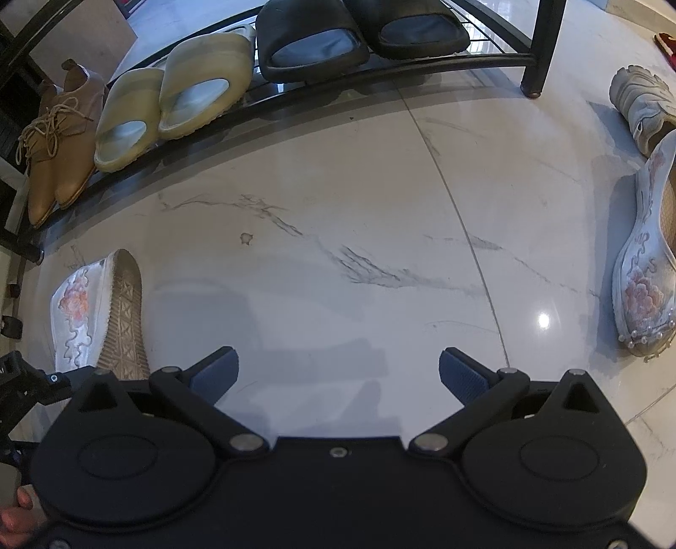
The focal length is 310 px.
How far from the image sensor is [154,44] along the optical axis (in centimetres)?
55.7

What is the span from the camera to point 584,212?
0.223 meters

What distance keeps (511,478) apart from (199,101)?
352mm

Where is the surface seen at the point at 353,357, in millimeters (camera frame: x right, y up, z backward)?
(10, -57, -220)

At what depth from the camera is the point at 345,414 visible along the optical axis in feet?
0.678

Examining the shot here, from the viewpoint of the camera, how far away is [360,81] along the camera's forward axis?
0.837 ft

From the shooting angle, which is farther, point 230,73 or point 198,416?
point 230,73

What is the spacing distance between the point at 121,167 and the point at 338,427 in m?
0.331

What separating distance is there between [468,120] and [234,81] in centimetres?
24.1

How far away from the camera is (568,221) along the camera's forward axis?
22.3 centimetres

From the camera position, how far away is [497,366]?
199 millimetres

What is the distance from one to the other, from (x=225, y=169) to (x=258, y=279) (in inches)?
5.44

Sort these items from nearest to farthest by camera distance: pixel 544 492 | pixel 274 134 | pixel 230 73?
pixel 544 492
pixel 230 73
pixel 274 134

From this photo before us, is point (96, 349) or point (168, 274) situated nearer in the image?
point (96, 349)

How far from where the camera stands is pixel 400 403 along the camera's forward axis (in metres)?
0.203

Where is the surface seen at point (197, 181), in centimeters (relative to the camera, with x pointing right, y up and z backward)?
(-15.5, 10.6, -30.9)

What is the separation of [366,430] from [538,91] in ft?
1.307

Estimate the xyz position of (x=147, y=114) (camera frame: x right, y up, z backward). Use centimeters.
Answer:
(-21.0, 18.0, -26.4)

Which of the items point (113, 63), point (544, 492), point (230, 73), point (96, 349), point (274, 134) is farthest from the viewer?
point (113, 63)

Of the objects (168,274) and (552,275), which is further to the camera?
(168,274)

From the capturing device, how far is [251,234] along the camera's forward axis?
0.272 meters

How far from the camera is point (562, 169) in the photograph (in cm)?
24.1

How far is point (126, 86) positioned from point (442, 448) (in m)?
0.419
